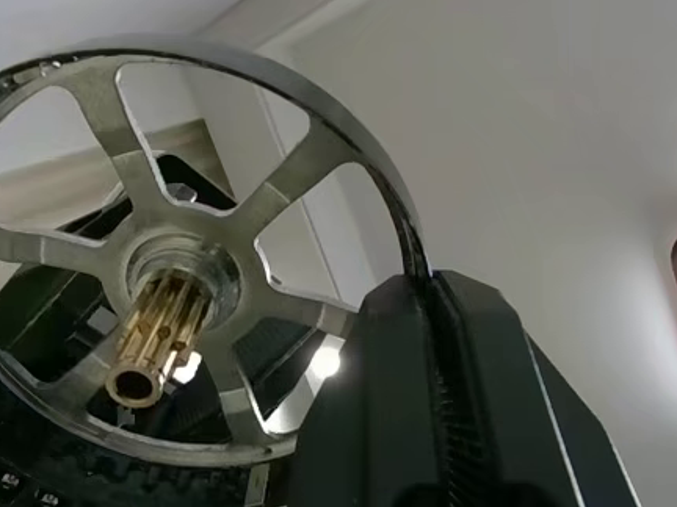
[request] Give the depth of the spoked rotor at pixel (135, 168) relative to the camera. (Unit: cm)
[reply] Roughly 9.7 cm
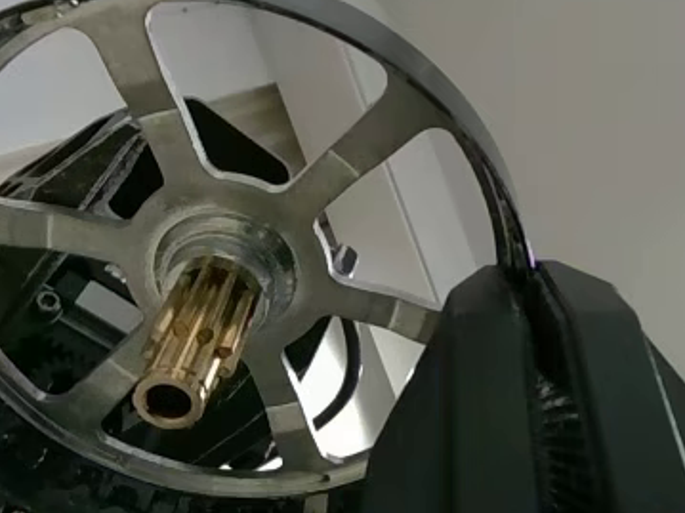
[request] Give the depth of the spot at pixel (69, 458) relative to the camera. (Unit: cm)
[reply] Roughly 12.8 cm
